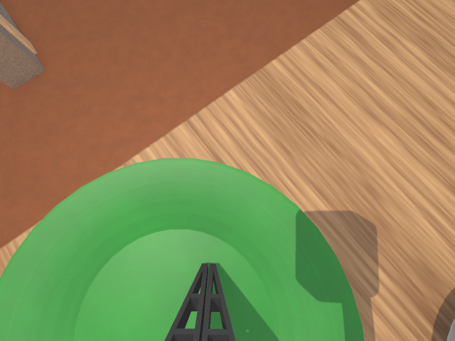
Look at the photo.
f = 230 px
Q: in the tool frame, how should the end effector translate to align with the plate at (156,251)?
3.5 centimeters left, then 0.5 centimeters up
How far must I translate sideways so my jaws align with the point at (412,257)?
13.4 centimeters right
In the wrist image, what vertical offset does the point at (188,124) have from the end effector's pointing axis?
7.8 centimeters up
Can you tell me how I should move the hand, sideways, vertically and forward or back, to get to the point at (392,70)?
14.5 centimeters right, then 11.8 centimeters up, then 9.1 centimeters forward
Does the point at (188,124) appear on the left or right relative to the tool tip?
left
